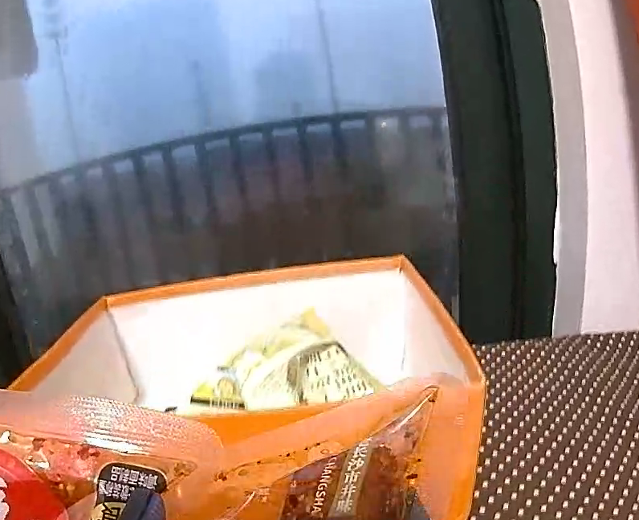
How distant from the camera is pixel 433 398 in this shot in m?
0.119

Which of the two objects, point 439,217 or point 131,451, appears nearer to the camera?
point 131,451

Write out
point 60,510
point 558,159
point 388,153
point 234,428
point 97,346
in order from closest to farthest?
point 60,510 < point 234,428 < point 97,346 < point 558,159 < point 388,153

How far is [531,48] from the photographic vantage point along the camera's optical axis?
1.759 feet

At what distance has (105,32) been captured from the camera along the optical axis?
60.4cm

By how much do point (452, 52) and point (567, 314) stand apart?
367mm

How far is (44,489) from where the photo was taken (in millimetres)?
109

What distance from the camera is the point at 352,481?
10.3 cm

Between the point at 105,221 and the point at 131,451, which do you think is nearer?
the point at 131,451

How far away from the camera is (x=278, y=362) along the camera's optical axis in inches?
12.67

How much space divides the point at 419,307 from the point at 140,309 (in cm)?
26.0

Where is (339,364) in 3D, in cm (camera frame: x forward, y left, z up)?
(34.5, -1.5, -7.4)

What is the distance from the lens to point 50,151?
0.646m

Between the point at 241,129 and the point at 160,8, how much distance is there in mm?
214

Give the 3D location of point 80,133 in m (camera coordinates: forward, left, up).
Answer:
(0.642, 0.333, 0.199)

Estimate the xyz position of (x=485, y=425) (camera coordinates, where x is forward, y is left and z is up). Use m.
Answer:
(0.370, -0.137, -0.128)

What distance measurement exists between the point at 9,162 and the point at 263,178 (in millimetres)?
395

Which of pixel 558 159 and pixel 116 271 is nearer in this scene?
pixel 558 159

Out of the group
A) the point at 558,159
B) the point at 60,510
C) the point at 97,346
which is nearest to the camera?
the point at 60,510

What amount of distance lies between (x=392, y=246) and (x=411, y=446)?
1.954ft

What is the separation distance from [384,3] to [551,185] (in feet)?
1.040

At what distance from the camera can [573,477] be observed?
295 mm

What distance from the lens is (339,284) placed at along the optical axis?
44.8cm
